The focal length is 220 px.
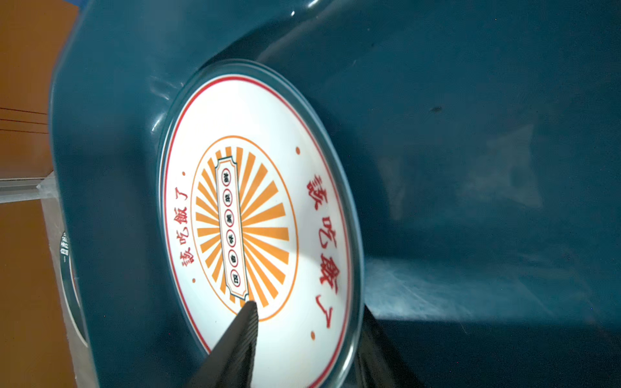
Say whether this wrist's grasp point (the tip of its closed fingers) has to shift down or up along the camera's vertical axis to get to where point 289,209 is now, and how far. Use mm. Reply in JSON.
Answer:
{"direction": "up", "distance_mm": 40}

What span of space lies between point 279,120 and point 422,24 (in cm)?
7.2

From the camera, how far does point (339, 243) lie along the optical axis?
92 mm

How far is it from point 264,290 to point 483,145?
0.417ft

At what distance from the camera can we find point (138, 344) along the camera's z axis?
6.83 inches

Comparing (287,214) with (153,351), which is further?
(153,351)

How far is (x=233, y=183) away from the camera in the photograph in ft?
0.461

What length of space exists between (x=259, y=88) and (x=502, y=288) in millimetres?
135

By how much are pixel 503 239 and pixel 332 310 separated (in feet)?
0.242

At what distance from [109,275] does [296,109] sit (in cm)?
19.0

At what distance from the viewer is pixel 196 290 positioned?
0.565 ft

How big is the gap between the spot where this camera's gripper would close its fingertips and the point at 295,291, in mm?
19

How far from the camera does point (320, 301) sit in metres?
0.101

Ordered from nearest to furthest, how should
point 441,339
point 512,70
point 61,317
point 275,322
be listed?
point 512,70 < point 441,339 < point 275,322 < point 61,317

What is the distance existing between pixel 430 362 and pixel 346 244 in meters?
0.072

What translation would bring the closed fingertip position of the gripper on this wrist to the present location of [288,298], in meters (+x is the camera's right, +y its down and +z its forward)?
(-0.007, 0.005, 0.022)

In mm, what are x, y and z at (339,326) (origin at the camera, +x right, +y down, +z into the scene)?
(15, 56, 94)

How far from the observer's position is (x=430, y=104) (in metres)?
0.093

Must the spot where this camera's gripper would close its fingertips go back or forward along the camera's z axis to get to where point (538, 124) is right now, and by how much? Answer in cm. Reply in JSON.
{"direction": "back", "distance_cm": 1.7}

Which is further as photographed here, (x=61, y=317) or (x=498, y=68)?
(x=61, y=317)

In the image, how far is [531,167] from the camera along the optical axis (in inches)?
3.13

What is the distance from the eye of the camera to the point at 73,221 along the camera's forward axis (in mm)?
158

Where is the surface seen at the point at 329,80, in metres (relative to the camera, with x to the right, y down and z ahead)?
(0.014, -0.054, 0.116)

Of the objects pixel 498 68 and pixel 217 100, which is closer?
pixel 498 68

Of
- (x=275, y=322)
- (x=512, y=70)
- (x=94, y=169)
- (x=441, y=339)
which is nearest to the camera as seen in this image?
(x=512, y=70)

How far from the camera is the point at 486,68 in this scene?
0.271ft

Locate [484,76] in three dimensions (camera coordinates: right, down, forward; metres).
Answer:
(0.069, -0.040, 0.083)
